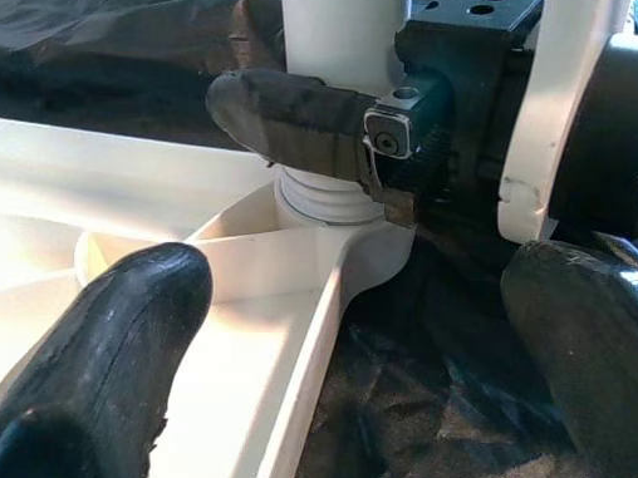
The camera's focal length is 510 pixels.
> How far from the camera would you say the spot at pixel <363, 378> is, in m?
Roughly 0.168 metres.
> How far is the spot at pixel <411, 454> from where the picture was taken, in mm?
Roughly 150 millimetres.
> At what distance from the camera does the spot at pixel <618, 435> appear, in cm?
Looks like 6.9 centimetres.
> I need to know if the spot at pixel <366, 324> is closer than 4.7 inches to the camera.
no
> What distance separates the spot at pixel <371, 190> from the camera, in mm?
Around 137 millimetres.
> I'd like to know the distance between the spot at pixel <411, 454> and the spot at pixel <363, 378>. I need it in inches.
They're about 1.1 inches apart.
